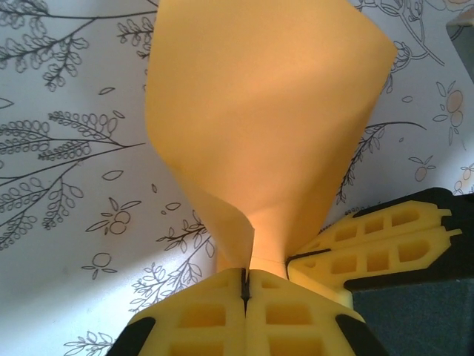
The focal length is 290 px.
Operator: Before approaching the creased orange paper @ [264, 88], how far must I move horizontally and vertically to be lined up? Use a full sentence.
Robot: To point right at the creased orange paper, I need to shift 0.7 centimeters to the right and 5.5 centimeters up.
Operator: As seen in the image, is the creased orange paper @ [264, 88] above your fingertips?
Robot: Yes.
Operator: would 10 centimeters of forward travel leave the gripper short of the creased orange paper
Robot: no
